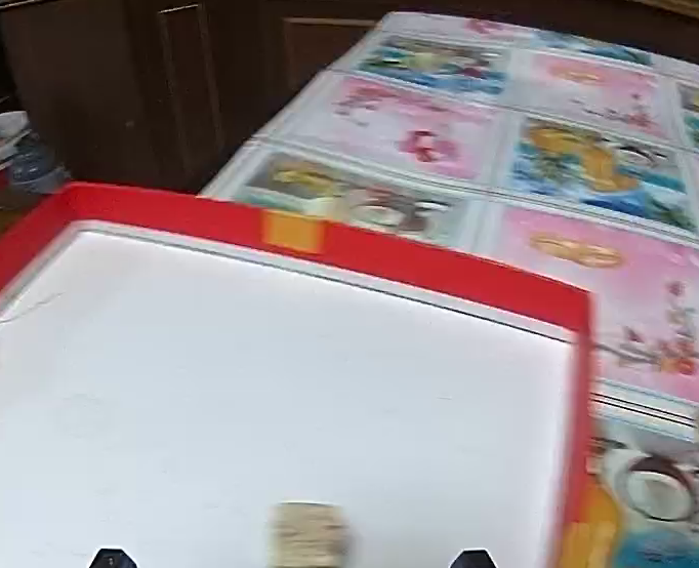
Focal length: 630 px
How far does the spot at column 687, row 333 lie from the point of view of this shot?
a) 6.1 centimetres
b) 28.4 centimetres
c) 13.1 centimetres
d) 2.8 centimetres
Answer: b) 28.4 centimetres
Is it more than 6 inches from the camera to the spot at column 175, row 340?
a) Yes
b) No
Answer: a) Yes
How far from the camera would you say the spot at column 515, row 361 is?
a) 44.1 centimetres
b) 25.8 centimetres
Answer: b) 25.8 centimetres
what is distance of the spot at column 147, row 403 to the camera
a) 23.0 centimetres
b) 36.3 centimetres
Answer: a) 23.0 centimetres
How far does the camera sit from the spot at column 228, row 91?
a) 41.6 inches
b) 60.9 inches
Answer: b) 60.9 inches
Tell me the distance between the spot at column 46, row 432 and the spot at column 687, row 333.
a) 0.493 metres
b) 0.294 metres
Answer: b) 0.294 metres
